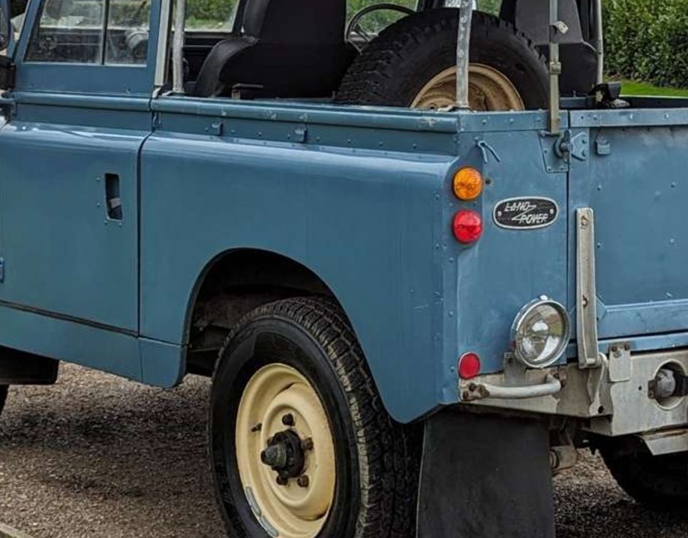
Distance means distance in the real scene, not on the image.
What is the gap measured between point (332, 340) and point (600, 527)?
165 centimetres

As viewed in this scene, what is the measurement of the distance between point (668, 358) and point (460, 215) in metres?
0.85

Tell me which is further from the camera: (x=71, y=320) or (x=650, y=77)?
(x=650, y=77)

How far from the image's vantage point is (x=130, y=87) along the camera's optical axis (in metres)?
6.41

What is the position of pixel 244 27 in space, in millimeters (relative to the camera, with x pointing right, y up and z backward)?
(-355, 860, -6484)

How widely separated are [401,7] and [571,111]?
6.59 feet

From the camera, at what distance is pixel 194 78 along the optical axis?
6539 mm

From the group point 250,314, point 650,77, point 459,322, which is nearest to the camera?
point 459,322

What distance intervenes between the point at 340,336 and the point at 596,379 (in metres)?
0.75

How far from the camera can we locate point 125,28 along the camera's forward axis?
257 inches

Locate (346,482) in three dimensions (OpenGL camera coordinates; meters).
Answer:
(0.01, -0.61, -5.24)

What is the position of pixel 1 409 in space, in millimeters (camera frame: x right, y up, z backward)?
(-1419, -582, -7618)

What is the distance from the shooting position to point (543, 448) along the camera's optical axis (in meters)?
5.15

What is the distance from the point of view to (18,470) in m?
7.26

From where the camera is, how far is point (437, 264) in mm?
4768

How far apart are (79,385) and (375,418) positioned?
3.91 m

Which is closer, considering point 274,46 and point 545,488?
point 545,488

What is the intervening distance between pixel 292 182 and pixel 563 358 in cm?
96

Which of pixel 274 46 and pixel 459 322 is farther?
pixel 274 46

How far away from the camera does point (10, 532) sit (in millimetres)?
6064

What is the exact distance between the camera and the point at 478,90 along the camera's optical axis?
18.9 ft

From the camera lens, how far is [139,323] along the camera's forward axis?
20.1 feet

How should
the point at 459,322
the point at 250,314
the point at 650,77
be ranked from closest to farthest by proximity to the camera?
1. the point at 459,322
2. the point at 250,314
3. the point at 650,77
